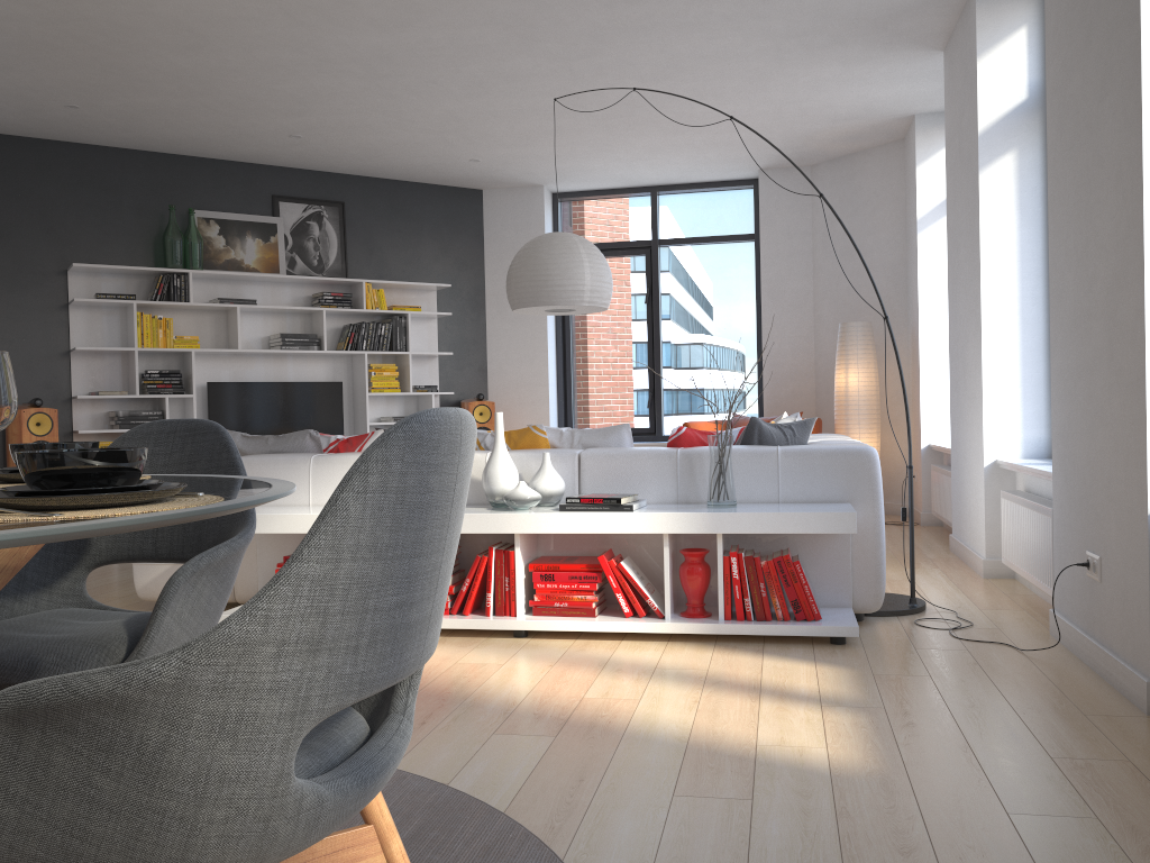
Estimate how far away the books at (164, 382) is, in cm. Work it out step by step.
Edges: (140, 382), (182, 382)
True span ~ 31.7 cm
Span in the image = 182 - 140 = 42 px
Focal length ~ 1000 px
Depth = focal length * true span / span in the image = 1000 * 31.7 / 42 = 754.8 cm
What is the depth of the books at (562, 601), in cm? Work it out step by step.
Edges: (530, 600), (604, 600)
True span ~ 29.8 cm
Span in the image = 604 - 530 = 74 px
Depth = focal length * true span / span in the image = 1000 * 29.8 / 74 = 402.7 cm
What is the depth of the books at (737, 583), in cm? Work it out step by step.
Edges: (734, 545), (740, 621)
True span ~ 29.5 cm
Span in the image = sqrt((740 - 734)**2 + (621 - 545)**2) = 76 px
Depth = focal length * true span / span in the image = 1000 * 29.5 / 76 = 388.2 cm
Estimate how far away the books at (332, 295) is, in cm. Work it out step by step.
Edges: (312, 294), (352, 297)
True span ~ 33.5 cm
Span in the image = sqrt((352 - 312)**2 + (297 - 294)**2) = 40 px
Depth = focal length * true span / span in the image = 1000 * 33.5 / 40 = 837.5 cm
